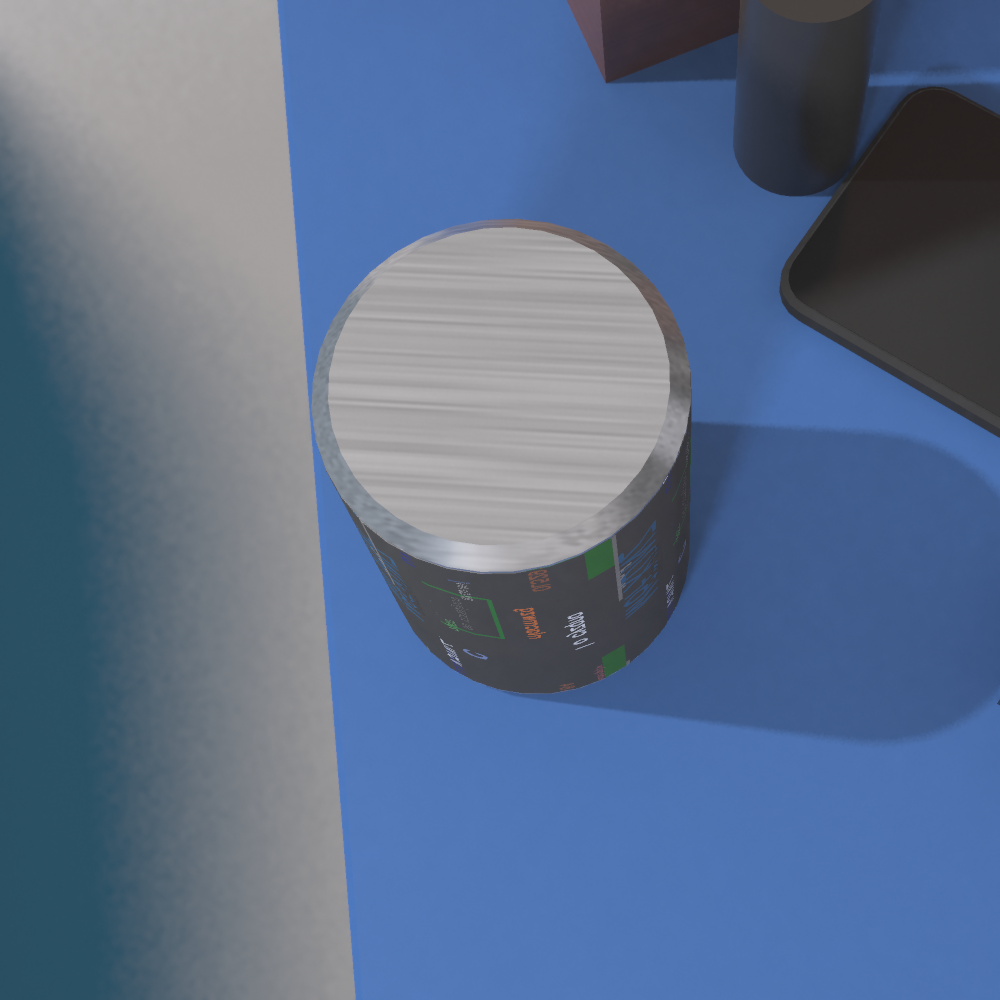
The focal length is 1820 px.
Question: Compare the depth of the can seen at [514, 449] and the spot at pixel [939, 114]; which is closer to the camera?
Answer: can seen at [514, 449]

Question: Depth reading at the spot at pixel [962, 263] (inches)?
Answer: 18.1

Question: Which is closest to the camera between the spot at pixel [611, 508] and the spot at pixel [510, 203]?
Answer: spot at pixel [611, 508]

Question: Looking at this photo, is the spot at pixel [554, 417] farther from the camera than the spot at pixel [831, 20]?
Answer: No

Question: Between the spot at pixel [150, 721] and the can seen at [514, 449], how far is it (inches)?
Answer: 30.4

